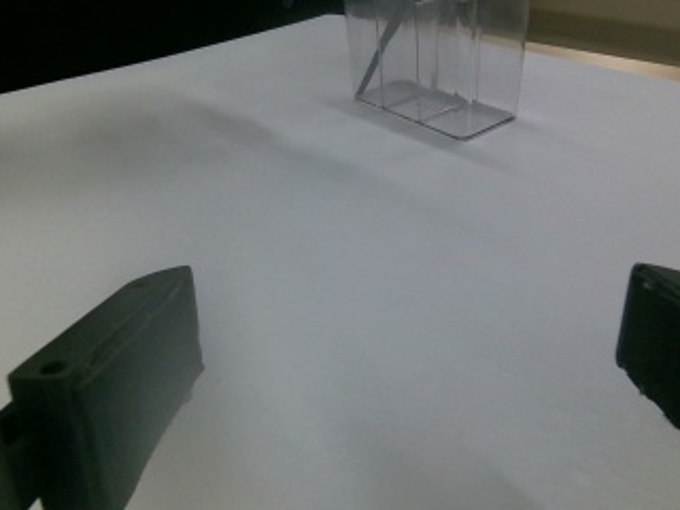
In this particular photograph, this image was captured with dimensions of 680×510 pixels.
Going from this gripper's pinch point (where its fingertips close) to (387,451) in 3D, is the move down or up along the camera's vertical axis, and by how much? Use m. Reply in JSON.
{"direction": "down", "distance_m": 0.053}

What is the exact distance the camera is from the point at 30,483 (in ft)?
0.177

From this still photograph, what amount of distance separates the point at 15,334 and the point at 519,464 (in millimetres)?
211

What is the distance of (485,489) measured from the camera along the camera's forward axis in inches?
5.07

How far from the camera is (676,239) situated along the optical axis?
200mm

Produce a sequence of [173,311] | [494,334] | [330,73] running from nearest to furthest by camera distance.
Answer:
1. [173,311]
2. [494,334]
3. [330,73]

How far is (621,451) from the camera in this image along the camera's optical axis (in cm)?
13.1

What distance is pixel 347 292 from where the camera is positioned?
0.662 feet

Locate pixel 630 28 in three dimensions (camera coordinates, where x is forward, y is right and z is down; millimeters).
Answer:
(1262, 828, -646)

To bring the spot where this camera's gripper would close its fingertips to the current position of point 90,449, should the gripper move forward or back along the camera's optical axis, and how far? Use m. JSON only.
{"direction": "back", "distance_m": 0.057}

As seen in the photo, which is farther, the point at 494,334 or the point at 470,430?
the point at 494,334

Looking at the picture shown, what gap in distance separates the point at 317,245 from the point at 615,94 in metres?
0.263

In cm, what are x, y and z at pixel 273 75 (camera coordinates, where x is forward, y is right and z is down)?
(46.1, -6.6, -17.8)

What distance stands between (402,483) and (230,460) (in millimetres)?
55

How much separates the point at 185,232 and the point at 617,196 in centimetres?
23.1

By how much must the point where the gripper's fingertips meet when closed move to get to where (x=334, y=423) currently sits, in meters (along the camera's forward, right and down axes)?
(0.041, -0.017, 0.047)

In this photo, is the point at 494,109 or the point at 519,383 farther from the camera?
the point at 494,109

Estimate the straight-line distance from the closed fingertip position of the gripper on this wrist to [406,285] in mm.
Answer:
89

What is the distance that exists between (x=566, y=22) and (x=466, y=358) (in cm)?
157.7

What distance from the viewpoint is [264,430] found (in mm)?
155

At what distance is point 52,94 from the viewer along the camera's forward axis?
1.605 feet

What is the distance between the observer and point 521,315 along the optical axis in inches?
7.00

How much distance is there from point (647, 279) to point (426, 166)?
0.210 m

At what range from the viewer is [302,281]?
211 millimetres

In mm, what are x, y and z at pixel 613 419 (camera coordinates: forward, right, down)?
(139, 86, 52)

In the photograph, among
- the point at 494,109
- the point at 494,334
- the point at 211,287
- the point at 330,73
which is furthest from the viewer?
the point at 330,73

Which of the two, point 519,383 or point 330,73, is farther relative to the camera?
point 330,73
